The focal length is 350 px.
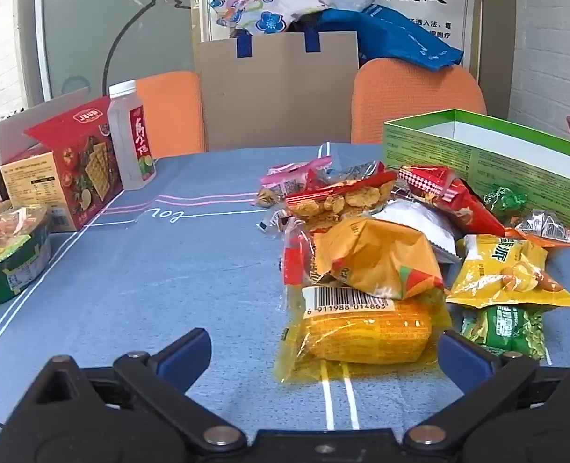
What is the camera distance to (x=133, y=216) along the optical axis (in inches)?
15.82

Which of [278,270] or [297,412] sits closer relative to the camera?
[297,412]

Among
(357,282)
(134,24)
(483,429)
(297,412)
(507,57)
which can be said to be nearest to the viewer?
(483,429)

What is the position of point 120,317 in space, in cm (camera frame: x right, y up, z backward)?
(-13.3, -6.6, -25.0)

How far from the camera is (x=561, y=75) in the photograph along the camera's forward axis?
26.53 inches

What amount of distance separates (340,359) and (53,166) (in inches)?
14.88

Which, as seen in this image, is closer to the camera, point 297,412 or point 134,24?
point 297,412

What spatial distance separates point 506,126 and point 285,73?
56.9 cm

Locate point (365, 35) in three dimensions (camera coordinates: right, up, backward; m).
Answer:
(0.193, 0.512, -0.784)

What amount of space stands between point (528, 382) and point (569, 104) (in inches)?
39.65

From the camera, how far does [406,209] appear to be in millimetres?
260

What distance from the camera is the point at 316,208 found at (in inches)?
9.98

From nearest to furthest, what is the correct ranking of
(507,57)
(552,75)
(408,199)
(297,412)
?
(297,412) → (408,199) → (552,75) → (507,57)

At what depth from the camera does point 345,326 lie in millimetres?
180

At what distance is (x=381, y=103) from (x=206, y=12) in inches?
25.77

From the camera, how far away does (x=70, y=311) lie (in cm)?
25.8

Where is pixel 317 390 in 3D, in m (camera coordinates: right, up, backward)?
(0.017, -0.090, -0.183)

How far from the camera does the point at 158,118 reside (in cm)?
93.0

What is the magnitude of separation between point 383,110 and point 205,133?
1.565 ft

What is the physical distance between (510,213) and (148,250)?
37.1 centimetres

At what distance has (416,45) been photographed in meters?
0.72

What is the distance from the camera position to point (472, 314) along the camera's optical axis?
0.20 m

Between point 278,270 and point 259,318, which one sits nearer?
point 259,318
